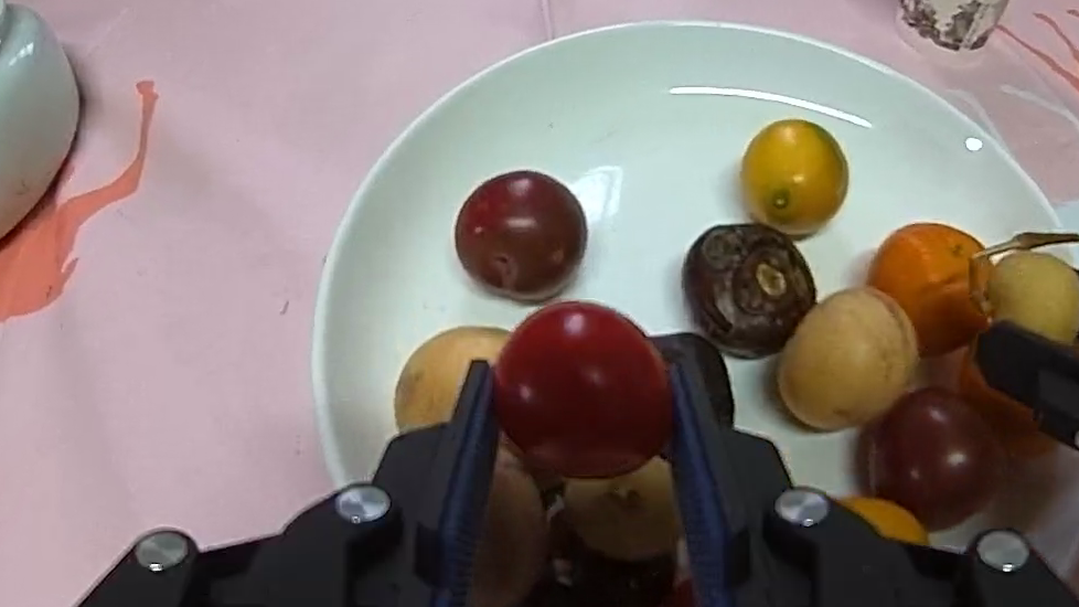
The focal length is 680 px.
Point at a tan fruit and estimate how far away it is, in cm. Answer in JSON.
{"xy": [845, 368], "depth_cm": 16.6}
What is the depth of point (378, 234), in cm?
20.7
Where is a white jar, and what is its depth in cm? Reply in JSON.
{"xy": [0, 123], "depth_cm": 20.9}
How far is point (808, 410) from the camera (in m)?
0.17
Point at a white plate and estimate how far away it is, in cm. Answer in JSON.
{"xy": [643, 113], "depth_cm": 26.1}
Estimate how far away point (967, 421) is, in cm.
15.1
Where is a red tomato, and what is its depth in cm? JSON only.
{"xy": [581, 387], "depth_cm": 10.0}
